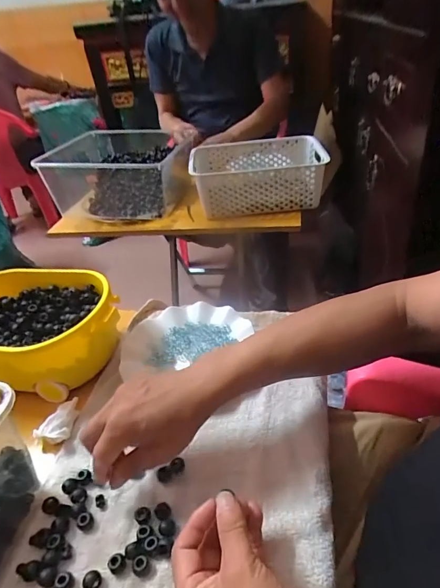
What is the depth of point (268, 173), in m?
0.896
